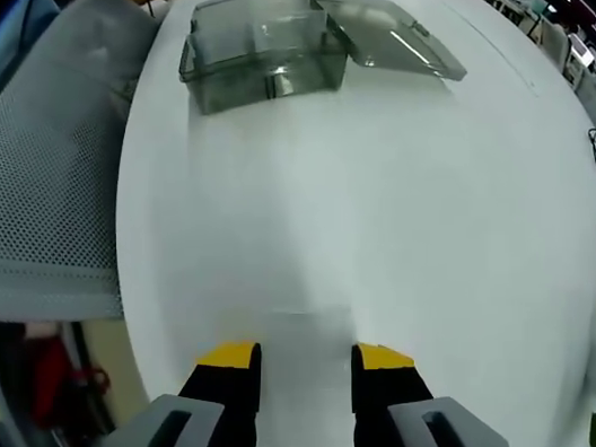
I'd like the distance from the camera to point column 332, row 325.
The depth of point column 332, row 325 is 0.121 metres.
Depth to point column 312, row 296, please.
Relative to the camera, point column 312, row 296 sits at a depth of 0.126 metres.
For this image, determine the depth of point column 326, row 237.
As far as I can tell, point column 326, row 237 is 0.135 metres from the camera.
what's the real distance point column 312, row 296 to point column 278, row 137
Taking depth into account, point column 312, row 296 and point column 278, row 137 are 0.105 metres apart.
